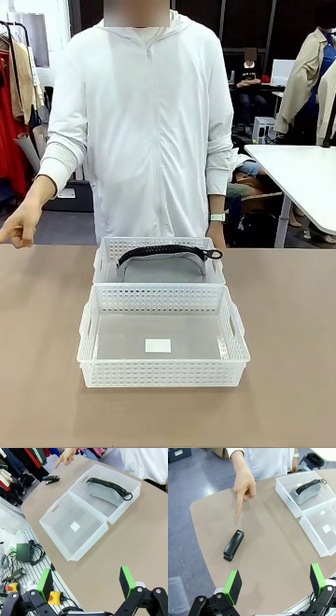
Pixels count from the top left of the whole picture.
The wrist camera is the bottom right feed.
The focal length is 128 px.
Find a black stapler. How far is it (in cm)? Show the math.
Position in the image: (233, 545)
Opposite edges: (225, 559), (240, 530)
Size in the image = √((240 - 225)² + (559 - 530)²) = 33 px
Physical size ≈ 11.9 cm
Distance from the camera = focal length × physical size / size in the image = 128 × 11.9 / 33 = 46.2 cm
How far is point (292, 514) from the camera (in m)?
0.591
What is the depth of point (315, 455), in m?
1.678
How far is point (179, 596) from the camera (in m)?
1.076
